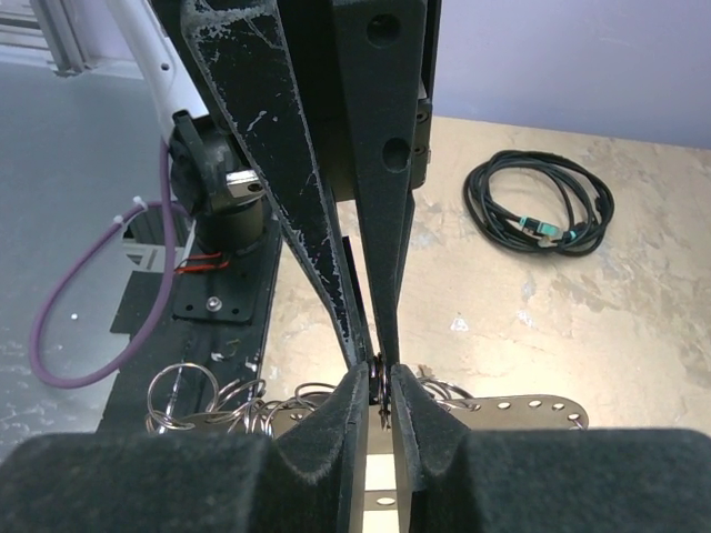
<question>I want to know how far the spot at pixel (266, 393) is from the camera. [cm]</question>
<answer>40.7 cm</answer>
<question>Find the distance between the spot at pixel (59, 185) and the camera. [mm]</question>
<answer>518 mm</answer>
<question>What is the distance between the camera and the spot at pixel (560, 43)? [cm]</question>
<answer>60.7 cm</answer>
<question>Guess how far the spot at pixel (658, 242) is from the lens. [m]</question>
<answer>0.553 m</answer>
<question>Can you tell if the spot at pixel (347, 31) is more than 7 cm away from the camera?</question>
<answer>yes</answer>
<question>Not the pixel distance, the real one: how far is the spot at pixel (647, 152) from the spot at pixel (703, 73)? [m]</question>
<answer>0.121 m</answer>
